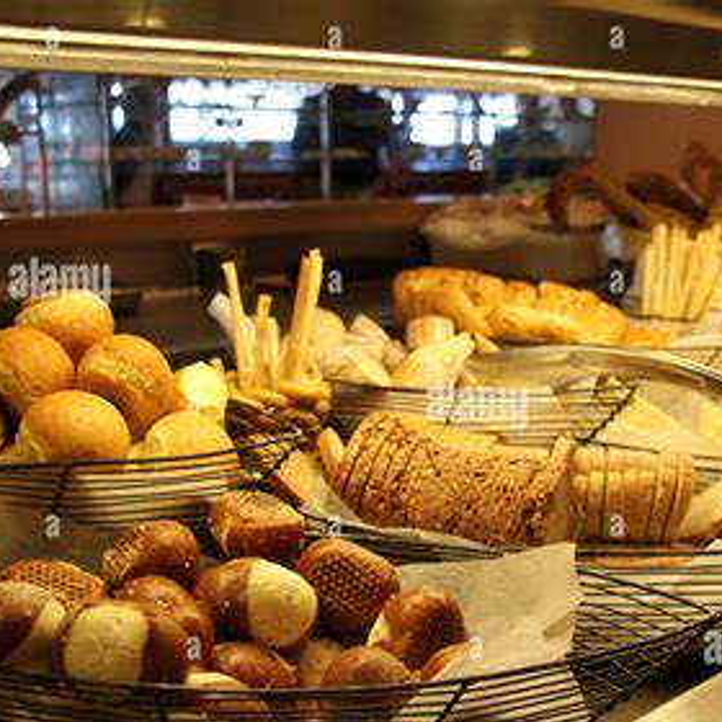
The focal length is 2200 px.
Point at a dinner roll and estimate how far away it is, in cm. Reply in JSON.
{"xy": [73, 429], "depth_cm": 136.9}
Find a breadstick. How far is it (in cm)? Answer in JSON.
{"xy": [302, 315], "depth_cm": 167.6}
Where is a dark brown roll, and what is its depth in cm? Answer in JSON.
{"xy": [122, 645], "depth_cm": 111.6}
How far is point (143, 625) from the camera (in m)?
1.124
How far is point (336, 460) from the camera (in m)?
1.481
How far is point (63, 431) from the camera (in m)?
1.368
